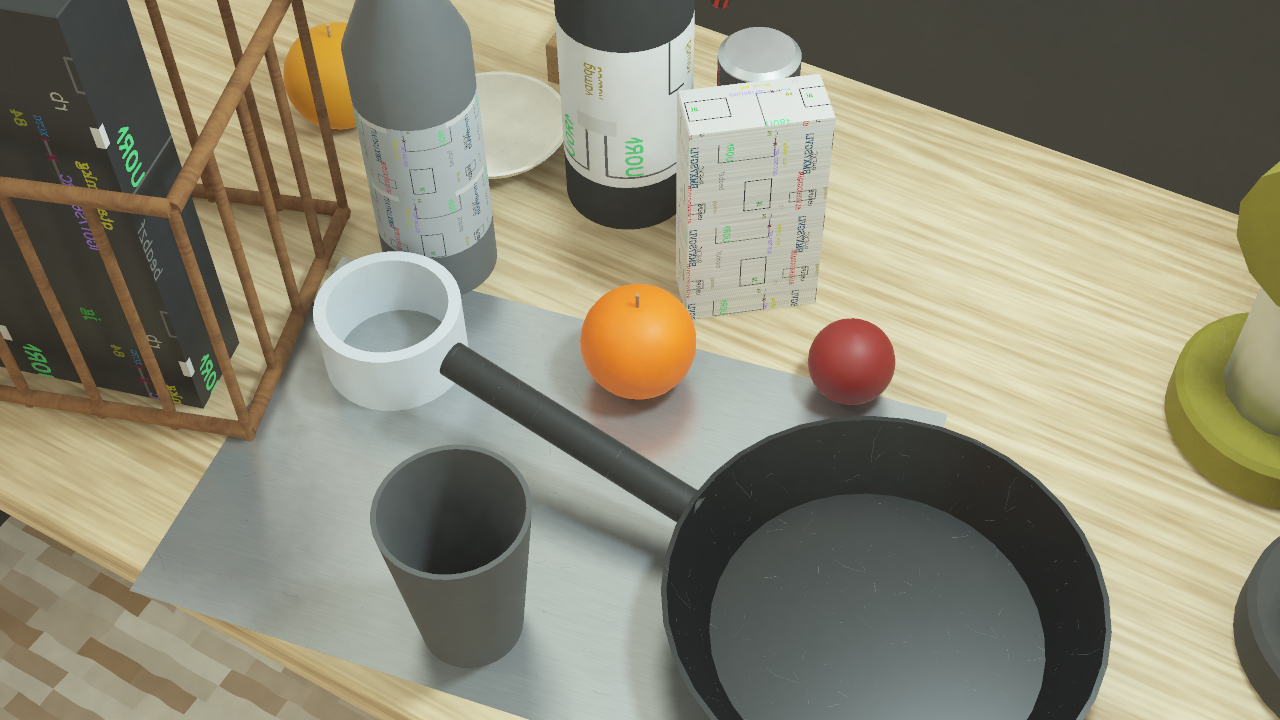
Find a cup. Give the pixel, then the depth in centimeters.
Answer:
(457, 534), 87.6 centimeters

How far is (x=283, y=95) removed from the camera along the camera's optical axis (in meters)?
0.94

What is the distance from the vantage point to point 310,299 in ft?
3.40

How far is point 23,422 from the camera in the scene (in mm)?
986

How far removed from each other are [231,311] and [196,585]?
0.21 m

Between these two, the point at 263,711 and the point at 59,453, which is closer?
the point at 59,453

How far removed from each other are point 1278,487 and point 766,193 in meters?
0.34

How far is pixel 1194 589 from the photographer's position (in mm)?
899

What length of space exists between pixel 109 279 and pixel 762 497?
1.304 ft

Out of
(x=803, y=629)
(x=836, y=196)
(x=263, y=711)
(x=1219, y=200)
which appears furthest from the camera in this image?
(x=263, y=711)

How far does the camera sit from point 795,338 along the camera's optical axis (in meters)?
1.02

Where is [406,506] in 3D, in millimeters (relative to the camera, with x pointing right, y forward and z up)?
(-124, 839, -78)

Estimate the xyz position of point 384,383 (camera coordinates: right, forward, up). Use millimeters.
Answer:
(-156, 966, -14)

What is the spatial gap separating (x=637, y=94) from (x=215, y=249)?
0.32 metres

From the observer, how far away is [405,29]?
888mm

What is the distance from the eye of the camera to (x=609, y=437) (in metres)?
0.91

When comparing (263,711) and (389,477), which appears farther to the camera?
(263,711)

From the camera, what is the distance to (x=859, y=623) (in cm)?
88.3
